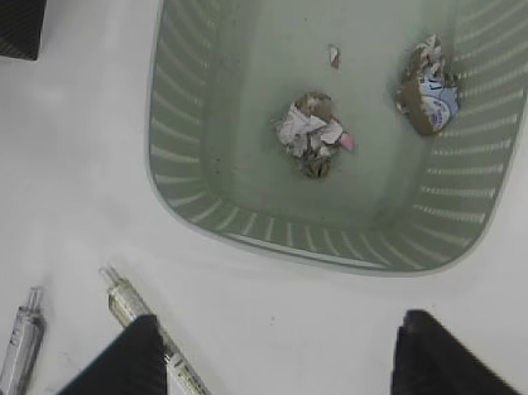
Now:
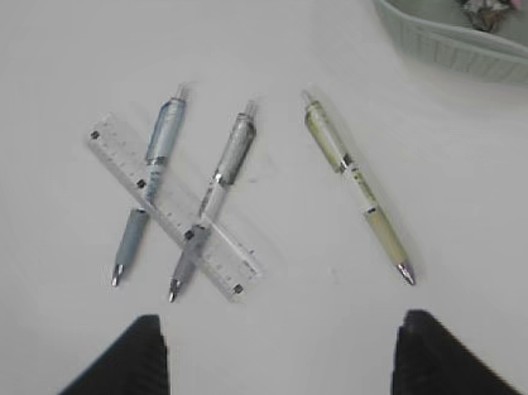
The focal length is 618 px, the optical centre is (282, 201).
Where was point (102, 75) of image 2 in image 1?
out of view
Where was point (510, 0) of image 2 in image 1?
[339, 141]
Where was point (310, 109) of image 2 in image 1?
[113, 291]
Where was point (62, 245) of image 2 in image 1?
out of view
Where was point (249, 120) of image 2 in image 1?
[34, 315]
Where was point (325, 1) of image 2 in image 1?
[114, 144]
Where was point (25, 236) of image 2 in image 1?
out of view
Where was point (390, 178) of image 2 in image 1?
[225, 363]
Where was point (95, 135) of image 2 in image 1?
out of view
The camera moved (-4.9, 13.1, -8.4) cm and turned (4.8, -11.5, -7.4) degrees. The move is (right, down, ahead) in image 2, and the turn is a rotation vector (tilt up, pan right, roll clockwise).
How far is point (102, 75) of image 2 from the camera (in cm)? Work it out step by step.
Match in image 1: out of view, so can't triangulate
Depth ≈ 45.7 cm
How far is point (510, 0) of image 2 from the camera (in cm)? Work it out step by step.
Match in image 1: (339, 141)
Lens distortion: small
Without the rotation = (339, 141) rotated by (-4.8, 11.5, 7.4) degrees = (472, 208)
Parallax in y = 208 - 0 = 208 px
Pixels from centre = 208 - 201 = 7 px
Depth = (focal length · move down - pixels from centre · move ahead) / parallax = (618 · 13.1 - 7 · (-8.4)) / 208 = (8095.8 - (-58.8)) / 208 = 8154.6 / 208 = 39.2 cm
